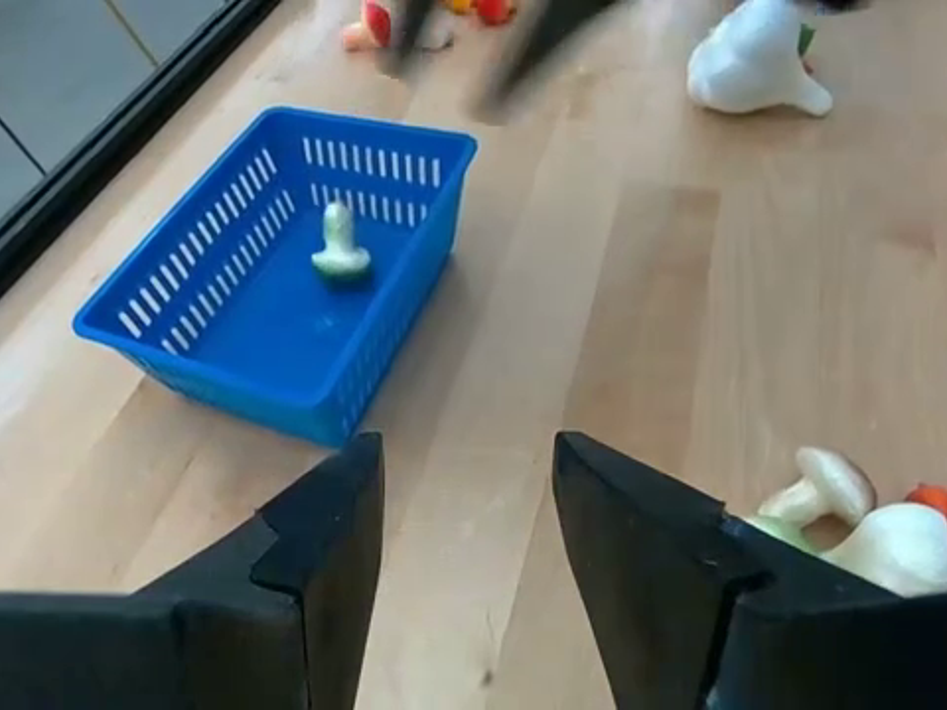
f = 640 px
Q: Once the photo is flipped left to right, which side of the frame holds the blue basket near (216,306), right or left?
A: right
Q: Suppose the lens faces south horizontally: is the long orange pepper near (934,496) more to the west or east of the image centre?
A: west
Q: Would turning the camera right swing it away from or toward the blue basket near (216,306)?
A: away from
Q: Suppose someone nudged the long orange pepper near (934,496) farther from the gripper. In the camera's view, would it shift right or left?
A: right
